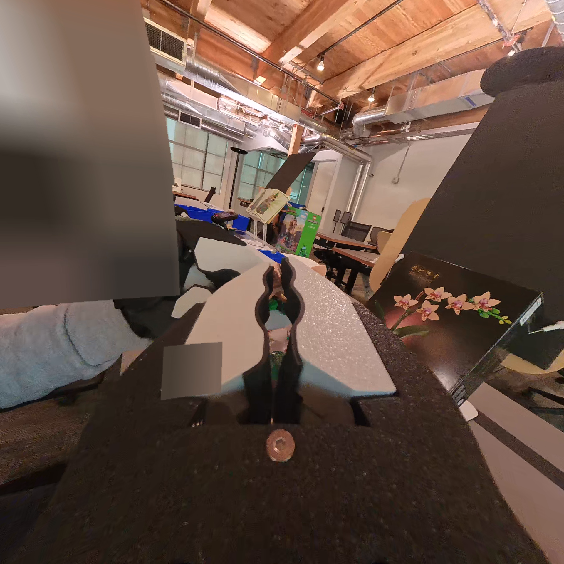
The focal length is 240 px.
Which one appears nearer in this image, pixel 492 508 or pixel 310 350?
pixel 492 508

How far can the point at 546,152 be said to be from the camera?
381mm

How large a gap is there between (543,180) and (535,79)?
1.53m

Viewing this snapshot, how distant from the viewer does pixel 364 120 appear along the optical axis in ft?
13.79

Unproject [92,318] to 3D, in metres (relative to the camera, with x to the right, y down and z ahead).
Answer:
(-0.187, 0.036, 0.234)

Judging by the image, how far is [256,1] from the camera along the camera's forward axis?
318.9 centimetres

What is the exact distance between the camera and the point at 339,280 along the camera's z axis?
2.94 m

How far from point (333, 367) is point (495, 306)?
363 mm

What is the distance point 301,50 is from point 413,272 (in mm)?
4393

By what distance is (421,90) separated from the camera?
3.23 meters

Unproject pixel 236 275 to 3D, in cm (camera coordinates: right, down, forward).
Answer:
(-3.5, -0.5, 18.1)

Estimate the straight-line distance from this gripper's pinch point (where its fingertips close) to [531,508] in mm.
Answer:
475

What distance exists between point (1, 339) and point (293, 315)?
32.8 cm

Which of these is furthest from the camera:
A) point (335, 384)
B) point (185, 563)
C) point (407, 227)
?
point (407, 227)

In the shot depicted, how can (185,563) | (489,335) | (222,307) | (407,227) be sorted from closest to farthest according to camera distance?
(185,563), (222,307), (489,335), (407,227)

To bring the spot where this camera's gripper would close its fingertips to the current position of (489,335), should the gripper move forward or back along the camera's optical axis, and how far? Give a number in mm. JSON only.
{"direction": "forward", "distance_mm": 160}

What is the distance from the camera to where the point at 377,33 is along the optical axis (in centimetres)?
324.1

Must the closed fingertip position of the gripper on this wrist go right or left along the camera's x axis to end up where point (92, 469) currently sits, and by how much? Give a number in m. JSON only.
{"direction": "left", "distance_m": 0.038}

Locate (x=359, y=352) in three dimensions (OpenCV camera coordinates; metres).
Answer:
(0.024, 0.022, 0.074)

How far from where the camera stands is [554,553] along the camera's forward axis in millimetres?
264

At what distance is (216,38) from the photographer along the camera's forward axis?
3.93 meters

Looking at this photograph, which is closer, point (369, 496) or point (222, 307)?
point (369, 496)

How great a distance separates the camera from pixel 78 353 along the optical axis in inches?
9.55

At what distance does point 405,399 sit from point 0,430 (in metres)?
1.40

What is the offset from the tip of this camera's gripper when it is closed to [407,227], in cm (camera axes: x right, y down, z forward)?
(28.4, -11.2, 39.2)

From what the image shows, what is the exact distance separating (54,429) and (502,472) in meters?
1.33

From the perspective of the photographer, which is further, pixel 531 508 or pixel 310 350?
pixel 531 508
